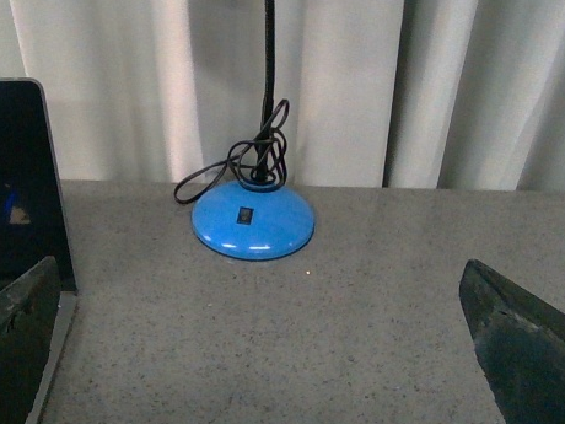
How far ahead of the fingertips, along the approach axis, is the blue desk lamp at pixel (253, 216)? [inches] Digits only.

13.8

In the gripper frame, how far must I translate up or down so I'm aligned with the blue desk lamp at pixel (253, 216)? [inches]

down: 9.6

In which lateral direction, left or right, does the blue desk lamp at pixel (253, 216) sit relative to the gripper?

right

